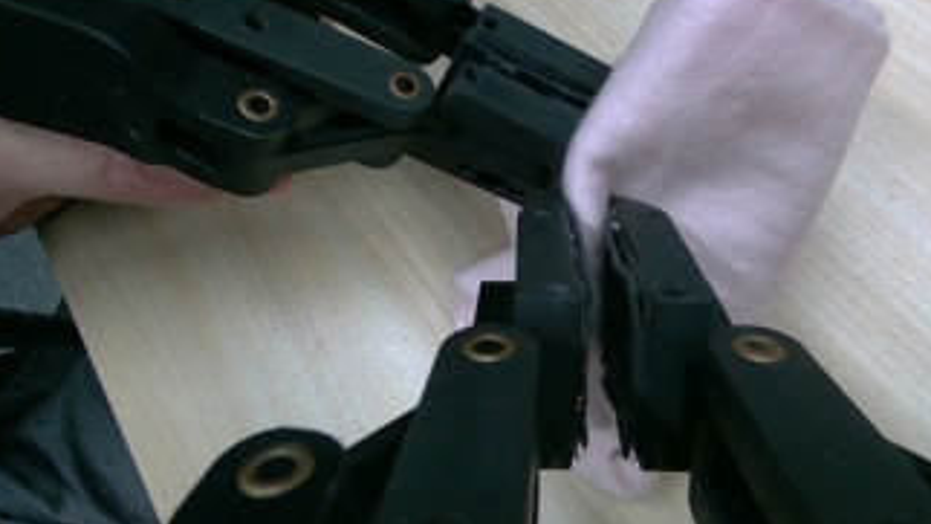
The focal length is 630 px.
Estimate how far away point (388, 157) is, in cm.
11.3
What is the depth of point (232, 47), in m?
0.09
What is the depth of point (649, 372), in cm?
6.7
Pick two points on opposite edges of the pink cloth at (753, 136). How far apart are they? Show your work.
Real size ≈ 3.6 cm
Edges: (617, 70), (833, 175)
Size in the image = √((833 - 617)² + (175 - 70)²) = 240 px
